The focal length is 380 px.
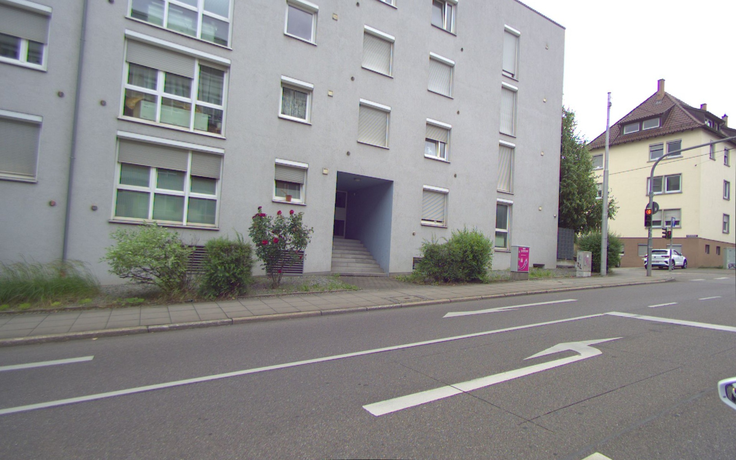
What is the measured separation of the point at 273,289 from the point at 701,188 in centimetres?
3763

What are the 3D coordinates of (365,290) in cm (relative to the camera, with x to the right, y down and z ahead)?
(-14, 155, 1057)

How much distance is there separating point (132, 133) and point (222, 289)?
202 inches

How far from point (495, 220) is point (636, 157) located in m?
25.4

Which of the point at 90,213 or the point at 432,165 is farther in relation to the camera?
the point at 432,165

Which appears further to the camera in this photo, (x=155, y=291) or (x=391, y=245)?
(x=391, y=245)

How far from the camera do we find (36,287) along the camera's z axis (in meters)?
7.92

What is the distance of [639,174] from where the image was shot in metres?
34.7

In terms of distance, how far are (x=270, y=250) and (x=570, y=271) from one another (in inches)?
521

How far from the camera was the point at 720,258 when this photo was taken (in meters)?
30.1

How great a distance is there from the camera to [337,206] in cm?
1824

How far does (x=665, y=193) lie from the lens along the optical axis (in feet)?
108

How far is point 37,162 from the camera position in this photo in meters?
9.49

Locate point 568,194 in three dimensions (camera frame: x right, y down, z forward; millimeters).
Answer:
(11083, -2092, 21190)

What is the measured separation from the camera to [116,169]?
34.5 feet

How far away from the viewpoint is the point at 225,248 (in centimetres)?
952

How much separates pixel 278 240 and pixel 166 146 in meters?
4.31

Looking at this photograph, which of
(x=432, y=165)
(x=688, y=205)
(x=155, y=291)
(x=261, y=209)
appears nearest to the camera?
(x=155, y=291)

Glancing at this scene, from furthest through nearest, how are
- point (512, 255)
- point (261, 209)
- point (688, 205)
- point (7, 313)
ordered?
point (688, 205), point (512, 255), point (261, 209), point (7, 313)

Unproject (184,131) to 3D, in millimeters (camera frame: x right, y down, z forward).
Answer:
(-5536, -2895, 11201)

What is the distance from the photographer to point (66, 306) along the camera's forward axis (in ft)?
25.3

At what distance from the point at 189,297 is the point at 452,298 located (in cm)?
668

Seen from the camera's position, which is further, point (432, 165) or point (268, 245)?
point (432, 165)
